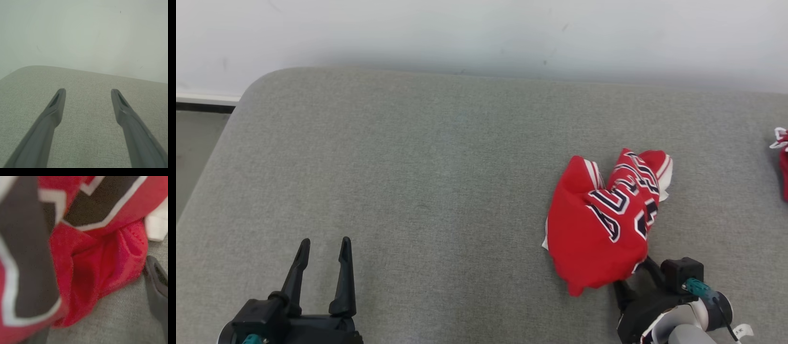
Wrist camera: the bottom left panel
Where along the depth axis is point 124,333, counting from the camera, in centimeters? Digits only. 9
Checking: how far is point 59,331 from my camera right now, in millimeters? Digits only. 104
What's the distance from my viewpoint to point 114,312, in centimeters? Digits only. 10
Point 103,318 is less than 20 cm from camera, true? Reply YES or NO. YES
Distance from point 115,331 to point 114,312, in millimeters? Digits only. 10
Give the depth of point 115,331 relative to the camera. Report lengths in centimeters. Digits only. 10
